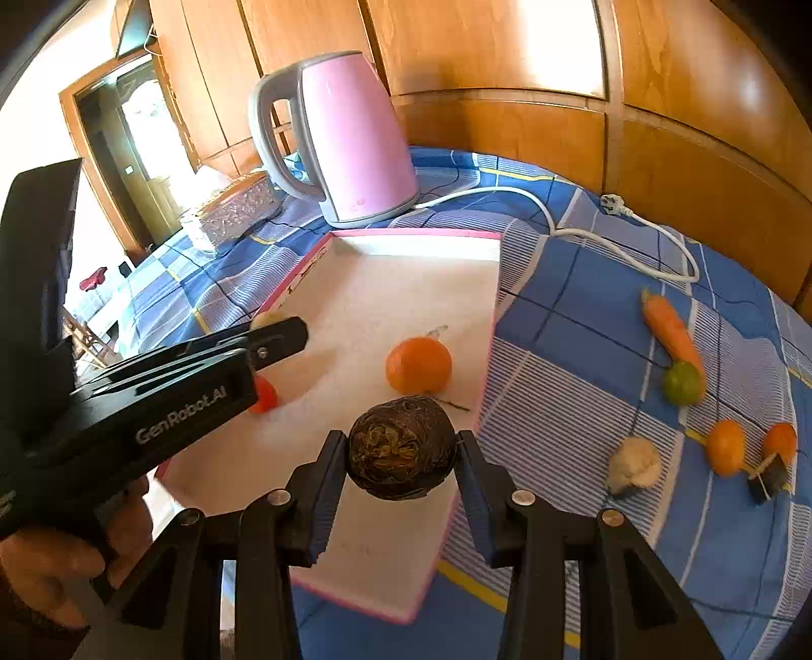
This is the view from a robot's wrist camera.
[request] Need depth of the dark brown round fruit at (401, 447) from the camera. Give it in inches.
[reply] Around 4.1 inches
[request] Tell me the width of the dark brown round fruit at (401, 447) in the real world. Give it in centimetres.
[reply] Around 3.9 centimetres
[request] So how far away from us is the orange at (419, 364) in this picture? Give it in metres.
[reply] Around 0.179 metres
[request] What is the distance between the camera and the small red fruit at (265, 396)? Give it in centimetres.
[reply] Around 20.7 centimetres
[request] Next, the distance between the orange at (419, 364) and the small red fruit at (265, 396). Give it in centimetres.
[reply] Around 11.2 centimetres
